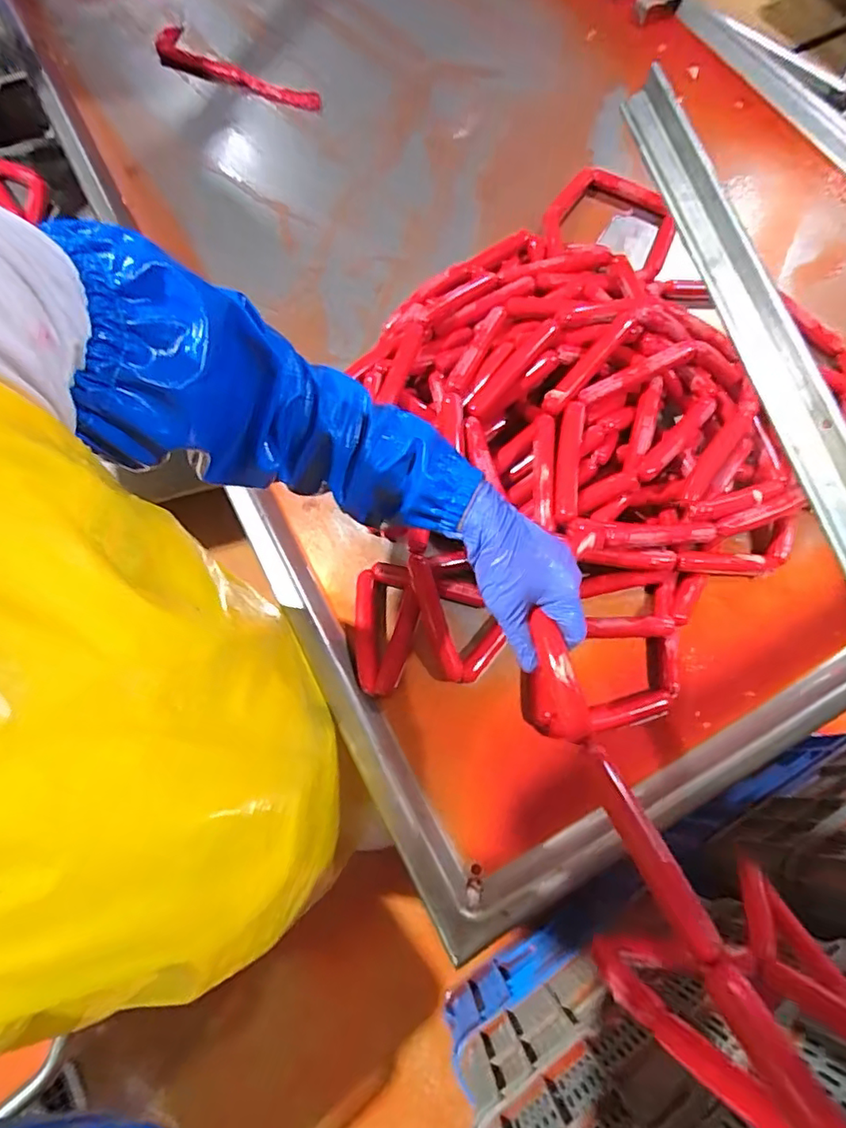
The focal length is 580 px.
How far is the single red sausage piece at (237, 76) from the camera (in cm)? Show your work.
Opposite edges: (156, 35), (316, 113)
True size ~ 31.3 cm
Apparent size = sqrt((316 - 156)**2 + (113 - 35)**2) = 178 px
Depth = focal length * true size / apparent size = 580 * 31.3 / 178 = 102.0 cm
